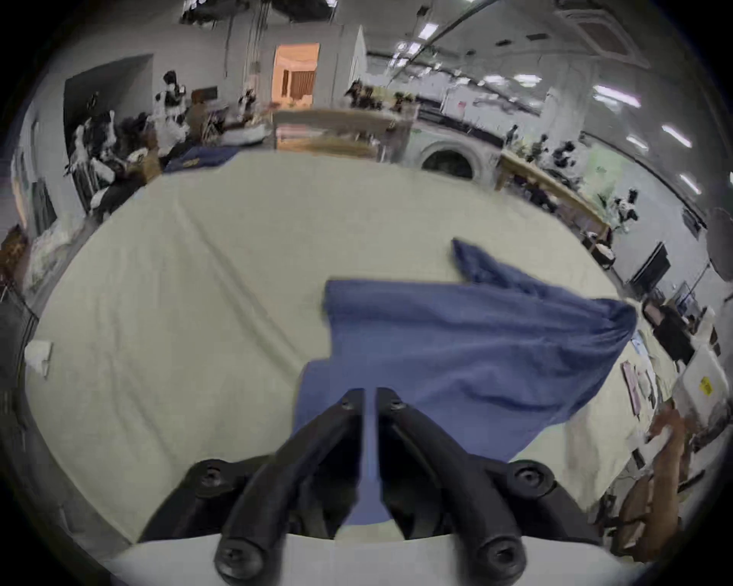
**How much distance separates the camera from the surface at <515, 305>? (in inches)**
11.8 inches

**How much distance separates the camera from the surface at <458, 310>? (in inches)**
11.1 inches

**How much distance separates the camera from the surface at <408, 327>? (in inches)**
10.4 inches

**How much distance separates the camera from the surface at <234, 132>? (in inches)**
90.8 inches

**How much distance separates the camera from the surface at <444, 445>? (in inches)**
2.6 inches

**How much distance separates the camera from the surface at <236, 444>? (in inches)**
5.8 inches

